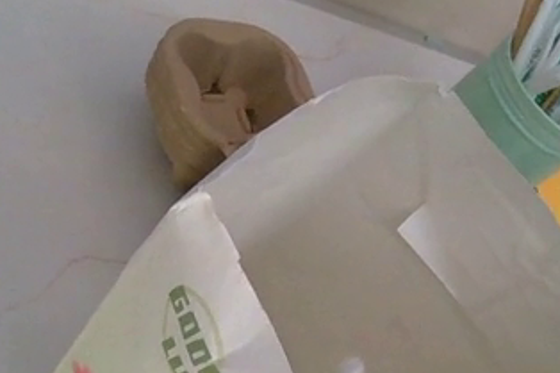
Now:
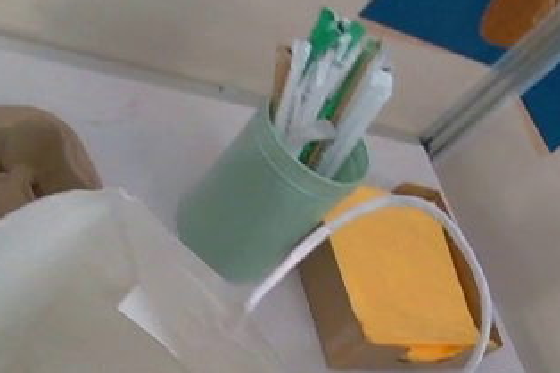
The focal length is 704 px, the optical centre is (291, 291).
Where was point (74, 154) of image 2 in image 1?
[295, 80]
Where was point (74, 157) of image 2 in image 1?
[294, 83]
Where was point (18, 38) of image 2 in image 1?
out of view
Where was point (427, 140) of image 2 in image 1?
out of view
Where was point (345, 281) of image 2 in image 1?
hidden
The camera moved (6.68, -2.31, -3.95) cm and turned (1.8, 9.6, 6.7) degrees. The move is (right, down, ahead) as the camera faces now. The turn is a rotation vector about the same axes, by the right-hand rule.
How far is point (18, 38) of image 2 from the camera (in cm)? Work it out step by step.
Same point in image 1: out of view, so can't triangulate
Depth ≈ 67.3 cm
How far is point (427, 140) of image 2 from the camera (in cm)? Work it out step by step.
Same point in image 1: out of view, so can't triangulate
Depth ≈ 104.0 cm
